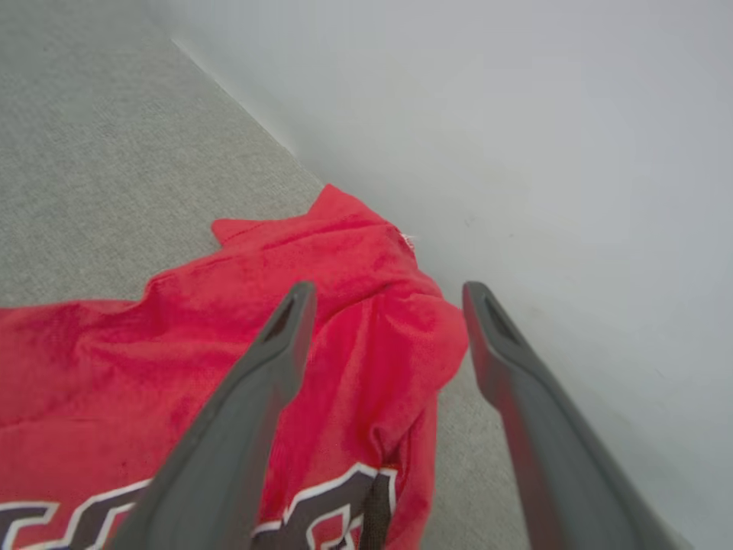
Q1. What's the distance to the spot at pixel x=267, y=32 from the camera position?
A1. 40.0 centimeters

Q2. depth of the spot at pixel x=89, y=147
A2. 22.7 centimeters

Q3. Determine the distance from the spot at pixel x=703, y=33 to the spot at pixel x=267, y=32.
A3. 38.6 centimeters

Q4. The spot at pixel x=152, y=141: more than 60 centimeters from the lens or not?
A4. no

